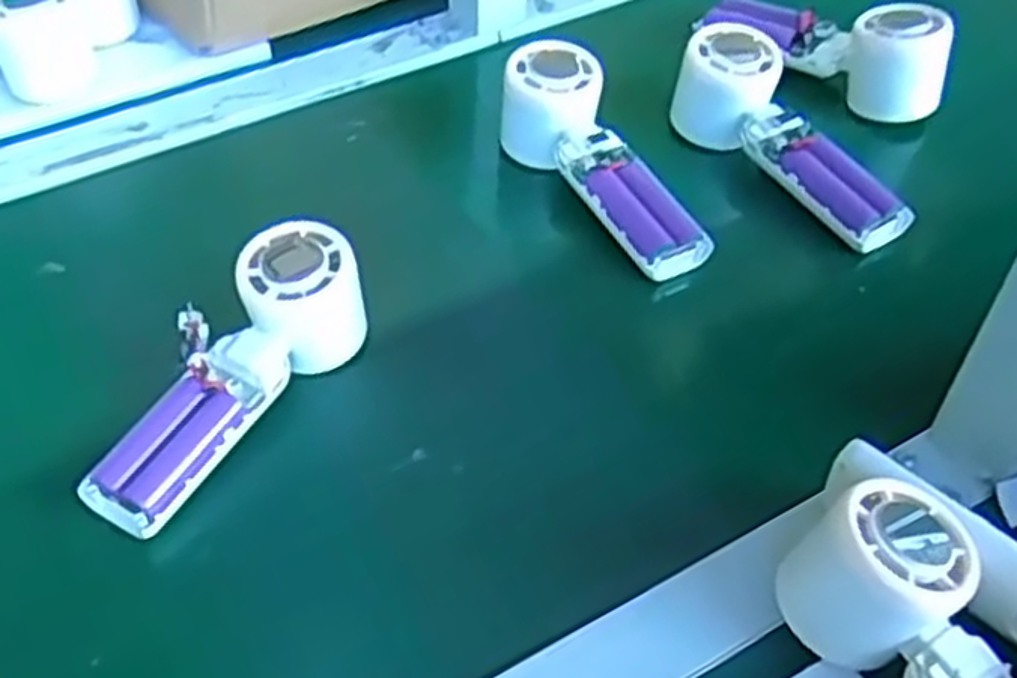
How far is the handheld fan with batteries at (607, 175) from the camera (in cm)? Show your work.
Edge pixels: (518, 47), (665, 282)
True span: about 15.9 cm
Span in the image = sqrt((665 - 518)^2 + (282 - 47)^2) = 277 px
Focal length: about 1070 px
Distance from the camera = focal length * true span / span in the image = 1070 * 15.9 / 277 = 61.4 cm
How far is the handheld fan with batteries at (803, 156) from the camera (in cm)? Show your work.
Edge pixels: (688, 38), (864, 254)
True span: about 16.2 cm
Span in the image = sqrt((864 - 688)^2 + (254 - 38)^2) = 279 px
Distance from the camera = focal length * true span / span in the image = 1070 * 16.2 / 279 = 62.1 cm
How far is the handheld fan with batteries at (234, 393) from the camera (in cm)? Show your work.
Edge pixels: (87, 508), (350, 244)
True span: about 17.6 cm
Span in the image = sqrt((350 - 87)^2 + (508 - 244)^2) = 373 px
Distance from the camera = focal length * true span / span in the image = 1070 * 17.6 / 373 = 50.5 cm
